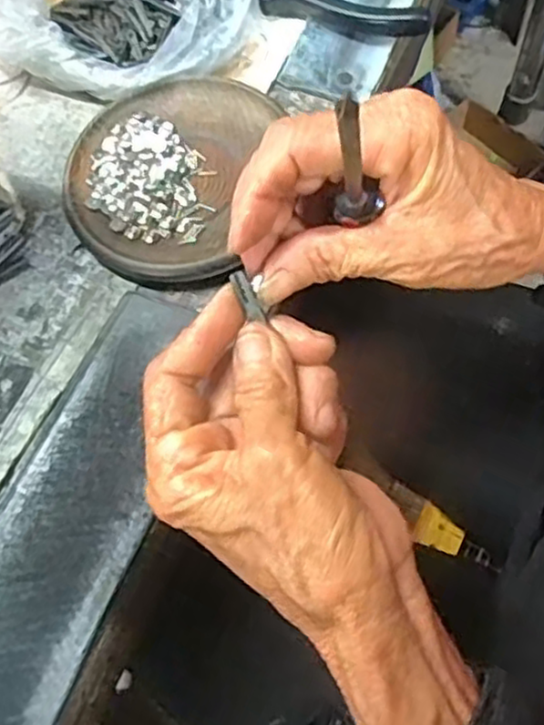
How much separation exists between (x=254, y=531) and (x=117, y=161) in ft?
0.68

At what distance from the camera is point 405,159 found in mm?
221

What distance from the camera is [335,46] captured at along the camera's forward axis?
369 mm

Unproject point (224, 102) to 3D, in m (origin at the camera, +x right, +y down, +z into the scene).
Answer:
(-0.024, -0.132, 0.356)

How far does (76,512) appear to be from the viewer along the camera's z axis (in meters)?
0.28

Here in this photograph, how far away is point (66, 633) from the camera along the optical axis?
26.8 cm

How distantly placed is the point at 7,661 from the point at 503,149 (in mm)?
1029

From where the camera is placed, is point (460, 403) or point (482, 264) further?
point (460, 403)

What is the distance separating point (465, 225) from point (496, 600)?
24.1 cm

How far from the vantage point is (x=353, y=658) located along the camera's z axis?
218mm

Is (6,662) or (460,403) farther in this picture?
(460,403)

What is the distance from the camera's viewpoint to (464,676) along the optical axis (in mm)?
237

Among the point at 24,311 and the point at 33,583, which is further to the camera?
the point at 24,311

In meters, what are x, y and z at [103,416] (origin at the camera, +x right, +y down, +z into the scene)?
(-0.068, 0.021, 0.298)

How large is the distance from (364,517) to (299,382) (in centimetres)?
5.4

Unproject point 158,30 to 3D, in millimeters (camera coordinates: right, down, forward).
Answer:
(-63, -182, 381)

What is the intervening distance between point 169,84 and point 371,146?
0.586 ft

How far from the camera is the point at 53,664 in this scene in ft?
0.87

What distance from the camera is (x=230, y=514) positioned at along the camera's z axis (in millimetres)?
225

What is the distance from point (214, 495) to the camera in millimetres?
229

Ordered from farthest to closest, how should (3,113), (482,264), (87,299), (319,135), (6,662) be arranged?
(3,113)
(87,299)
(6,662)
(482,264)
(319,135)

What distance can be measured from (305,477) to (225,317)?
6.4cm

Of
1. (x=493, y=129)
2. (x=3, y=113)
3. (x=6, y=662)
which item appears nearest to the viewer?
(x=6, y=662)
